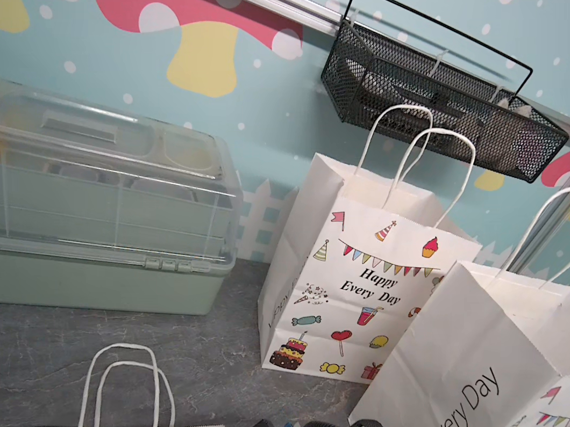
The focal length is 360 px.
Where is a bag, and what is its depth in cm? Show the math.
Pixel: (347, 289)
Edges: (322, 375), (430, 128)
Apparent size = sqrt((430 - 322)^2 + (375 - 128)^2) = 270 px
Physical size ≈ 36.9 cm
Distance = focal length * physical size / apparent size = 360 * 36.9 / 270 = 49.2 cm
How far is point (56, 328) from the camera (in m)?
0.46
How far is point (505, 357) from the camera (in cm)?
30.6
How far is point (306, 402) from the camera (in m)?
0.51
